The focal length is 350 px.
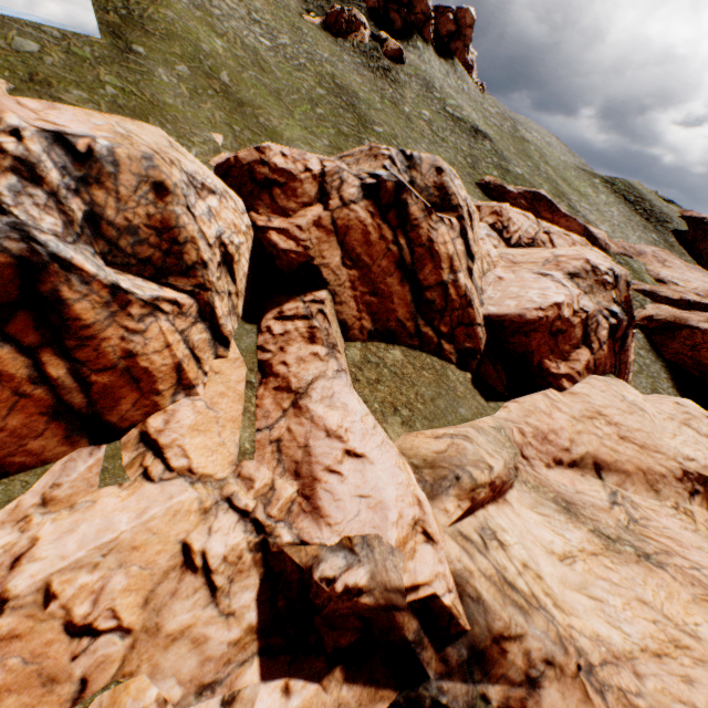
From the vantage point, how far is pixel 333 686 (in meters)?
9.05

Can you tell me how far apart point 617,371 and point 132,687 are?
2998 cm

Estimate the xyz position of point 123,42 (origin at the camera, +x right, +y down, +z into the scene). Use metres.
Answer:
(-15.44, -20.85, 23.70)

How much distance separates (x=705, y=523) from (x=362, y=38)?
62186 millimetres

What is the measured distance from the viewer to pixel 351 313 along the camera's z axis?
1791 centimetres

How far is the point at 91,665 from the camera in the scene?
8.06 meters

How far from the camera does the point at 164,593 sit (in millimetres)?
9070

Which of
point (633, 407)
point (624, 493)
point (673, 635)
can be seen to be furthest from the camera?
point (633, 407)

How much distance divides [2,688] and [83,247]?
10326 mm

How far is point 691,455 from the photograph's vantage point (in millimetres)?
19422

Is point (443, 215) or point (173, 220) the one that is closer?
point (173, 220)

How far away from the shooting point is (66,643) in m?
7.91

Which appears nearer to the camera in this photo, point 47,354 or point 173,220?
point 47,354

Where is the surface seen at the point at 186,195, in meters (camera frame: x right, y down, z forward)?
(-5.83, -5.52, 12.32)

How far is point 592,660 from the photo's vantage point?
33.8 feet

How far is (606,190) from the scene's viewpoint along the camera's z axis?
61781mm

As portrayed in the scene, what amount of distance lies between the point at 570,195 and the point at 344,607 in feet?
198

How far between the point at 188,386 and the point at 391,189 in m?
13.8

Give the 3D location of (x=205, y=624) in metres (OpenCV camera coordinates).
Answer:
(-3.92, 7.13, 9.33)

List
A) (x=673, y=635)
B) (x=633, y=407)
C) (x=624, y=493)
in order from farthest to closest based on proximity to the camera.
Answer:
(x=633, y=407)
(x=624, y=493)
(x=673, y=635)

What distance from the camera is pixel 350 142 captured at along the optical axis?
32094 millimetres

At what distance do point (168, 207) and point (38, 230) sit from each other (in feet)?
12.5
